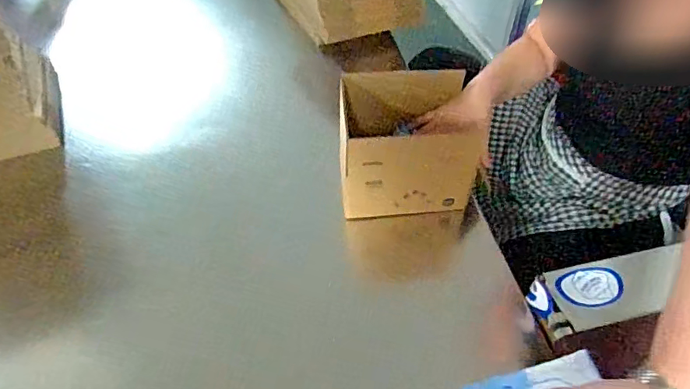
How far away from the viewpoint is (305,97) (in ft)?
6.262

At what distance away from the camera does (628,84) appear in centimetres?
102.1

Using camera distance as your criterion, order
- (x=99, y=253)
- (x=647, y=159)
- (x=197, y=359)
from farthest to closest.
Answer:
(x=197, y=359), (x=99, y=253), (x=647, y=159)

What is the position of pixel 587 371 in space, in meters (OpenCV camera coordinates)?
(0.309, 0.225, 0.612)

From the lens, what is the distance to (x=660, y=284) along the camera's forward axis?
74.8 centimetres

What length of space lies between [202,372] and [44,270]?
1.694 ft

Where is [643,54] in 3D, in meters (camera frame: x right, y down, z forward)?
(0.585, -0.272, 0.972)

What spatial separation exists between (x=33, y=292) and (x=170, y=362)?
391 millimetres

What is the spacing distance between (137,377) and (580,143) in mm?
1281

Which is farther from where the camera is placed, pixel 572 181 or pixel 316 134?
pixel 316 134

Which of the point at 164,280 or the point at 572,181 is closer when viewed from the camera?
the point at 572,181

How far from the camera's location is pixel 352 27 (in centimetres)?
142.6

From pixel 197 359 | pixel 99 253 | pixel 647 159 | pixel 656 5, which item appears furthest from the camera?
pixel 197 359

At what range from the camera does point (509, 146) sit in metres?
1.218

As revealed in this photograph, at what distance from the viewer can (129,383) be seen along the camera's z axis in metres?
1.372

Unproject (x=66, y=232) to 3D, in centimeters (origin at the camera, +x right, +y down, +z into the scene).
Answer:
(-67.4, 9.5, 126.0)

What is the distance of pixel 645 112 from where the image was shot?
100.4cm

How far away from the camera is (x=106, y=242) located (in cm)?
132.3

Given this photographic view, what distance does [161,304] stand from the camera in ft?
4.659

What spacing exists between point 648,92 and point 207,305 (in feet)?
4.227

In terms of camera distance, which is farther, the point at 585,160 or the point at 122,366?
the point at 122,366

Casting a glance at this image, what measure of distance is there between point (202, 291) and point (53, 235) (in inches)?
16.67

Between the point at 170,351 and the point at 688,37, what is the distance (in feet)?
4.718
